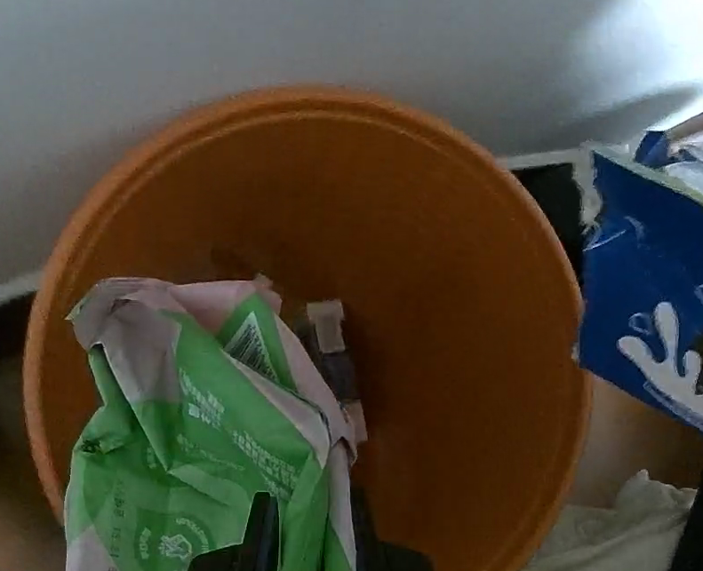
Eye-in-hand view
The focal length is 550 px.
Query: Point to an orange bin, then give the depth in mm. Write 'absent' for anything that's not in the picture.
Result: (x=443, y=228), 294 mm
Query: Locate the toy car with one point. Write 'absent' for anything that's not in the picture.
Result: absent
